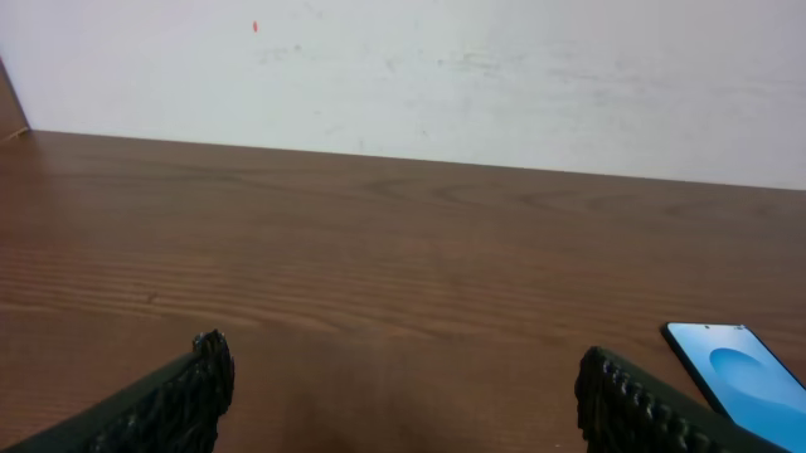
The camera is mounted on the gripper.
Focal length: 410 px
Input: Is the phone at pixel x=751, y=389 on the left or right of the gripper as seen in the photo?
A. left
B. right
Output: B
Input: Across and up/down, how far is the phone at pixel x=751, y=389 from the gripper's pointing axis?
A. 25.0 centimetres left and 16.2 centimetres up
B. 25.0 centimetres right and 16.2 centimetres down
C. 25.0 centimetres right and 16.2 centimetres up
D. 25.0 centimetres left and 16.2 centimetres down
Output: B
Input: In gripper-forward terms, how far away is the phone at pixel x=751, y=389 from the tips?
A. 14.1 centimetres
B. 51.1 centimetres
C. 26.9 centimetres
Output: A
